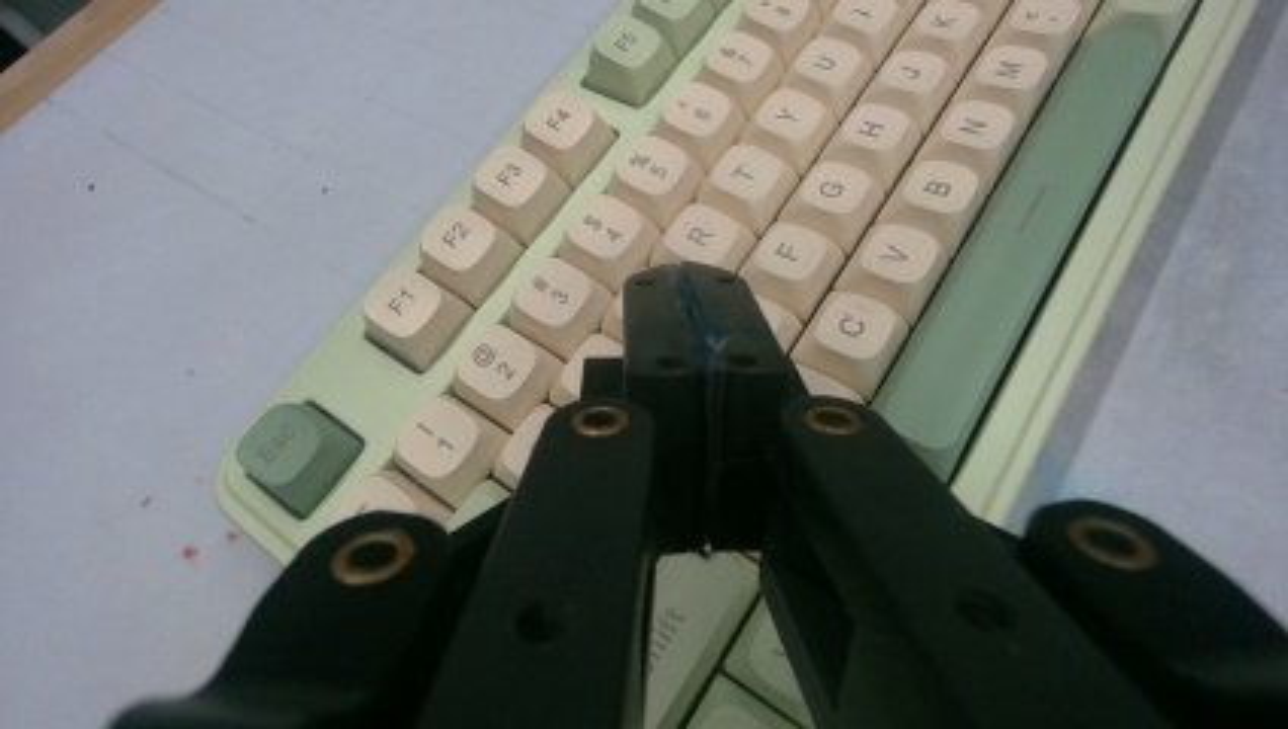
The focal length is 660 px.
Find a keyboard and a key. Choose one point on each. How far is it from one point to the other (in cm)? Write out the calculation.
Keyboard: at (906, 156), depth ~ 14.6 cm
Key: at (448, 441), depth ~ 12.8 cm
Difference across the image ~ 11.4 cm
Depth difference = 14.6 - 12.8 = 1.8 cm
Straight-line distance = sqrt(difference across the image**2 + depth difference**2) = sqrt(11.4**2 + 1.8**2) = 11.5 cm
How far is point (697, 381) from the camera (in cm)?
8.5
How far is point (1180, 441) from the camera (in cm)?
13.4
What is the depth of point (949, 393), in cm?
11.9
